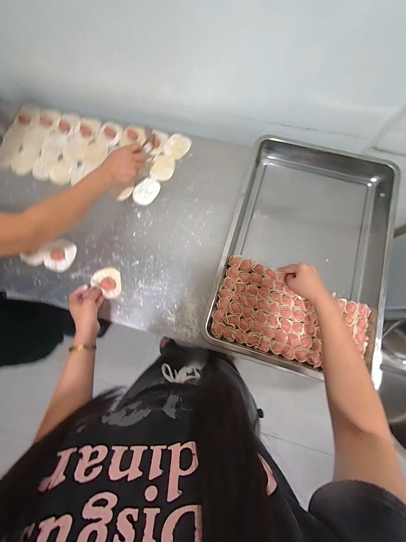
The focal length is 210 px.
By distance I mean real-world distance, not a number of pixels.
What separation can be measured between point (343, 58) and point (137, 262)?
826 millimetres

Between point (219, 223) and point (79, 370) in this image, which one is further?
point (219, 223)

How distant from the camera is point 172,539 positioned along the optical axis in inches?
5.43

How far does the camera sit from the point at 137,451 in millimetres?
187

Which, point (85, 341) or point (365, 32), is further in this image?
point (365, 32)

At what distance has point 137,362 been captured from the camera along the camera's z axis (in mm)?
1212

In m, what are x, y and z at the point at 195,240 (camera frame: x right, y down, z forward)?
(-0.020, -0.083, 0.569)

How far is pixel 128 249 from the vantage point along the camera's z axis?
1.874 ft

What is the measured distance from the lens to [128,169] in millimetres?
539

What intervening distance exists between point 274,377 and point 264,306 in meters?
0.861

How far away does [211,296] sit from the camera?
49.1cm

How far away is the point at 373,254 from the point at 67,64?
1022 mm

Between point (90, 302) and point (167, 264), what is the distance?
0.204m

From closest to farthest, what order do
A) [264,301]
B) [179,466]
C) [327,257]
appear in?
[179,466], [264,301], [327,257]

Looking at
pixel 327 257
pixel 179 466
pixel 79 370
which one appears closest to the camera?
pixel 179 466

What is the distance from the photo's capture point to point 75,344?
41.4 cm

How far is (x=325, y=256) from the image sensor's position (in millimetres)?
561

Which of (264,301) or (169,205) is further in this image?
(169,205)

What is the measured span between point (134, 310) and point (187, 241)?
231 mm

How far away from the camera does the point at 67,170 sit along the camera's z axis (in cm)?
63.4

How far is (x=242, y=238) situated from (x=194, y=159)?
0.943ft

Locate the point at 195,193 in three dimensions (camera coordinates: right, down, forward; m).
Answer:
(-0.022, -0.226, 0.598)

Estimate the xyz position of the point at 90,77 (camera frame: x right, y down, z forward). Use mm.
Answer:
(-350, -601, 642)
